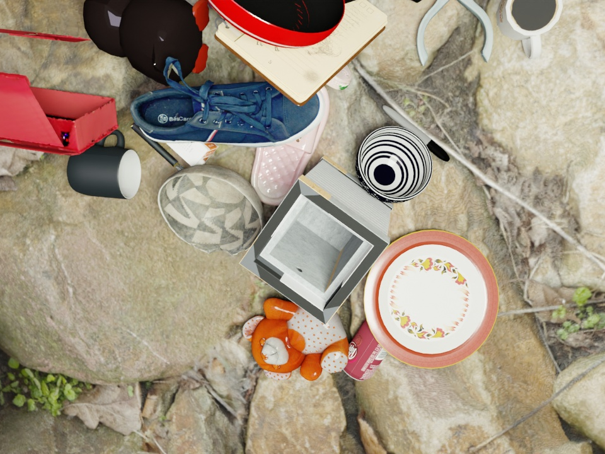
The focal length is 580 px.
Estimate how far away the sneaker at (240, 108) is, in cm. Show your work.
Opposite edges: (141, 94), (306, 133)
True size across the view ≈ 25.1 cm
Apparent size = sqrt((306 - 141)^2 + (133 - 94)^2) = 170 px
Distance = focal length * true size / apparent size = 580 * 25.1 / 170 = 85.6 cm
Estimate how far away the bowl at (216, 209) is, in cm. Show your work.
Opposite edges: (158, 208), (262, 208)
True size across the view ≈ 17.2 cm
Apparent size = 262 - 158 = 104 px
Distance = focal length * true size / apparent size = 580 * 17.2 / 104 = 95.9 cm
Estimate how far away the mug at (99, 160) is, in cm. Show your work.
Opposite edges: (66, 165), (141, 165)
True size across the view ≈ 12.6 cm
Apparent size = 141 - 66 = 75 px
Distance = focal length * true size / apparent size = 580 * 12.6 / 75 = 97.4 cm
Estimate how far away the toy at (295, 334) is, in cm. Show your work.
Opposite edges: (243, 336), (346, 336)
True size across the view ≈ 18.1 cm
Apparent size = 346 - 243 = 103 px
Distance = focal length * true size / apparent size = 580 * 18.1 / 103 = 101.9 cm
